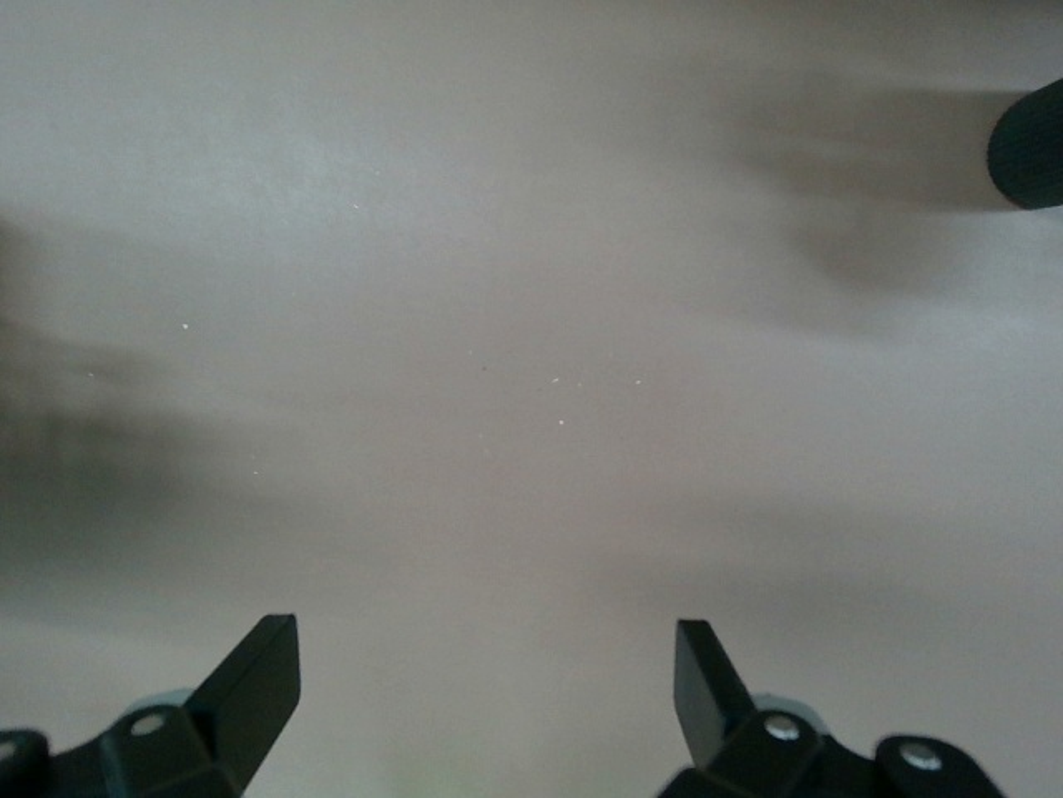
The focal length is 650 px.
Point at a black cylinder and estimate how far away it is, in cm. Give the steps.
Position in the image: (1027, 133)
Edge pixels: (1025, 97), (1025, 208)
Apparent size = 208 - 97 = 111 px
Actual size ~ 8.6 cm
Depth = focal length * actual size / apparent size = 650 * 8.6 / 111 = 50.4 cm
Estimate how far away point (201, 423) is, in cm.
59.4
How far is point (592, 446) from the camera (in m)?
0.585
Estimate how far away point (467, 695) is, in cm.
62.7
